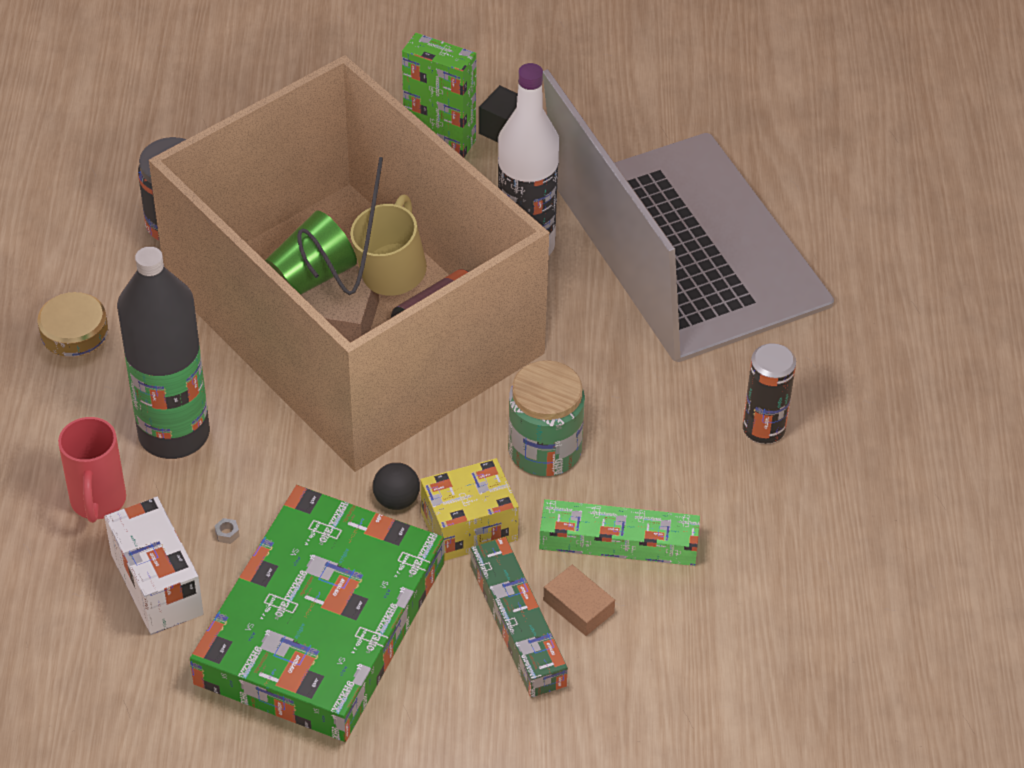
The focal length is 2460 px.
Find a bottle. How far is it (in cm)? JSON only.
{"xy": [530, 153], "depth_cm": 304.1}
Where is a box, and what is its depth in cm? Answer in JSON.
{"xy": [469, 507], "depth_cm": 284.6}
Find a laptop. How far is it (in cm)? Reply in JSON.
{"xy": [704, 225], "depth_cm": 322.0}
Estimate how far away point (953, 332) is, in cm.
312.2
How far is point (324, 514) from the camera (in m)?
2.85
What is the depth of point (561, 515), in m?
2.88
